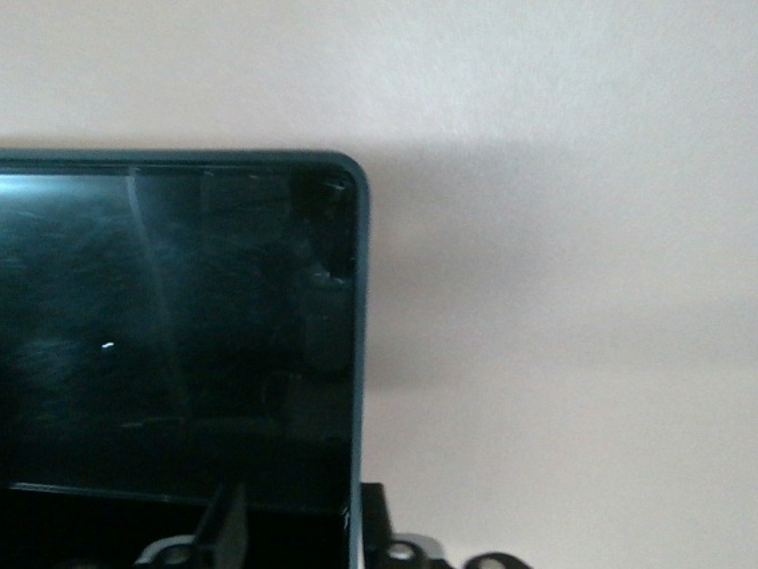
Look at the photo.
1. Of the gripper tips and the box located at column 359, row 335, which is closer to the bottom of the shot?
The gripper tips.
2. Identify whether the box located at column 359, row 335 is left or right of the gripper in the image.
Right.
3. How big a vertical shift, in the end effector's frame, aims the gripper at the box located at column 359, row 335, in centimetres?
4.8 cm up.
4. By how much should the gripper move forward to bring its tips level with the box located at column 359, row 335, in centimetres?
5.3 cm.
